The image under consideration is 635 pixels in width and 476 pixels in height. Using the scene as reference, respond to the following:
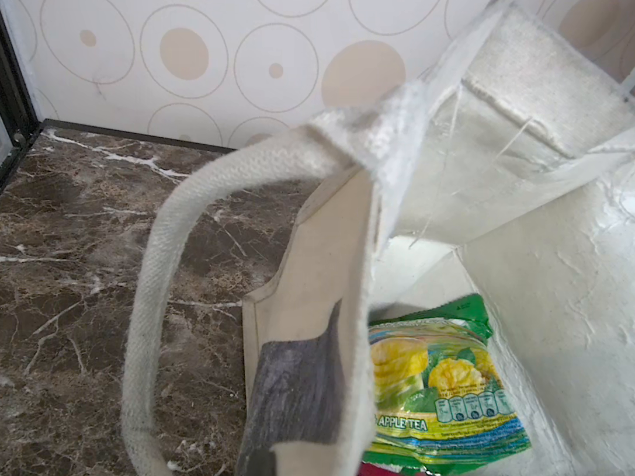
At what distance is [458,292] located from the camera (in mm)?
336

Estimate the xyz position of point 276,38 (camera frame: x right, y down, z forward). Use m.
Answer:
(-0.051, -0.216, 0.463)

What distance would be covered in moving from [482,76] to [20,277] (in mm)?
398

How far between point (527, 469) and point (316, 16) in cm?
44.1

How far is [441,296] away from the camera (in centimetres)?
34.2

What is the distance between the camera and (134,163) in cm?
46.4

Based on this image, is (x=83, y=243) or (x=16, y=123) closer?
(x=83, y=243)

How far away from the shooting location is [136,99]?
49.8 centimetres

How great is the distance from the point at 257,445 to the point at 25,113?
1.867ft

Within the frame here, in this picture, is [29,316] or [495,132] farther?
[29,316]

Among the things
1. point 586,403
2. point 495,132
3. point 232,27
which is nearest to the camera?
point 495,132

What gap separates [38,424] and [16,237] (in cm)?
18.4

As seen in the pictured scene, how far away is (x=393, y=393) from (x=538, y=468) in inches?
4.74

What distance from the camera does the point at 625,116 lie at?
17.1 centimetres

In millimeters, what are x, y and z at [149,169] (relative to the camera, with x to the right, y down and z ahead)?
(-207, -78, 465)

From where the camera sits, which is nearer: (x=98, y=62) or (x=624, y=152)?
(x=624, y=152)

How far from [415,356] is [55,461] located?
0.266 metres

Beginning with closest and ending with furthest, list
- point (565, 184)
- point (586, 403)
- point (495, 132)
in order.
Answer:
point (495, 132)
point (565, 184)
point (586, 403)

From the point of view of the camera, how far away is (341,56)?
0.485 m

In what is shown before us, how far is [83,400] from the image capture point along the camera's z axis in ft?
0.964

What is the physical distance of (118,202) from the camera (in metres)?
0.422

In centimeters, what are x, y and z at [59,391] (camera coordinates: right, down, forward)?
(-20.8, 11.5, 29.3)

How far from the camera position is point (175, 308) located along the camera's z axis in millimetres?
362
